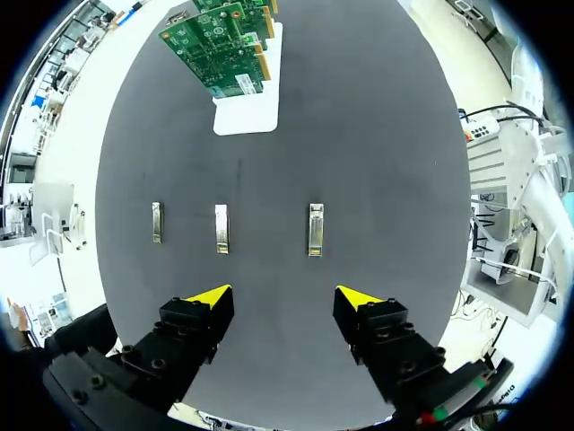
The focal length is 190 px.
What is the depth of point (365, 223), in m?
0.201
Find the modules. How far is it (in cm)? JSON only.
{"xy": [221, 227], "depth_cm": 21.0}
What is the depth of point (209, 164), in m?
0.214
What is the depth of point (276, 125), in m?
0.203
